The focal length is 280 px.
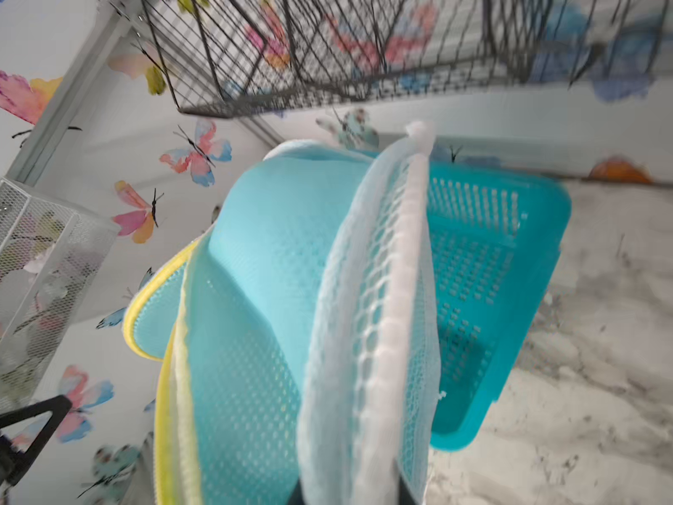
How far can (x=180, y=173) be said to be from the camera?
0.614m

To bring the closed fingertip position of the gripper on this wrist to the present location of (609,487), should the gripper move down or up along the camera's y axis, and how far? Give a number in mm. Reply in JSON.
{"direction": "down", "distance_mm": 151}

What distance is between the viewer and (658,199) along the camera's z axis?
30.1cm

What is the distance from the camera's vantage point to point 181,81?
56.8cm

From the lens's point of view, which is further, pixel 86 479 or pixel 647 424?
pixel 86 479

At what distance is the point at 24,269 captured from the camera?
0.369 meters

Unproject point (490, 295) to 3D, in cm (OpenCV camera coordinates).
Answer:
(19.7, 5.1, 35.9)

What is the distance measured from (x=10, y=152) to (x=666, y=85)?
0.816 metres

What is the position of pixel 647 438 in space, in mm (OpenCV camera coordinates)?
(283, 158, 252)

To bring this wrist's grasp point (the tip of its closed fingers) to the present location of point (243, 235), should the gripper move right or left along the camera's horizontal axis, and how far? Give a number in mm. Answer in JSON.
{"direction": "left", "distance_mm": 34}

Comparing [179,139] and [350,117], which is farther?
[179,139]

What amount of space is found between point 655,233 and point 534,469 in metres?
0.264

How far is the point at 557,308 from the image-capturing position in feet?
1.048

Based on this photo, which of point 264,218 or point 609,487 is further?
point 609,487

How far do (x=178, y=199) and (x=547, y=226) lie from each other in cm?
66.0

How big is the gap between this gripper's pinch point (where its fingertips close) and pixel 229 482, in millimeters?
38

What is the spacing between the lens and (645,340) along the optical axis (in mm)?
272

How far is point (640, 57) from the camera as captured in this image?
229 mm

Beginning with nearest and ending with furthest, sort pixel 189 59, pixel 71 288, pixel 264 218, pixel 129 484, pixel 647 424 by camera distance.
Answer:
1. pixel 264 218
2. pixel 647 424
3. pixel 71 288
4. pixel 189 59
5. pixel 129 484

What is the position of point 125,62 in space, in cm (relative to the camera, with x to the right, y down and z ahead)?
(-37.5, -31.4, 50.5)

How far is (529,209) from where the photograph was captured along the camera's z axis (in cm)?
30.2

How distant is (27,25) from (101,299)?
0.425m

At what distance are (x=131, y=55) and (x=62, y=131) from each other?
0.568 feet

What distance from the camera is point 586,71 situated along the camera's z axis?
257 mm

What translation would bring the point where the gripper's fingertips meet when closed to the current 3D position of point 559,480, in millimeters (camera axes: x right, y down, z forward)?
(217, 159, 180)

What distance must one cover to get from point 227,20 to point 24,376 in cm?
53.4

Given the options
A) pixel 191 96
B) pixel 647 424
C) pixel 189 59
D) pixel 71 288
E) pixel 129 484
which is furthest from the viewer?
pixel 129 484
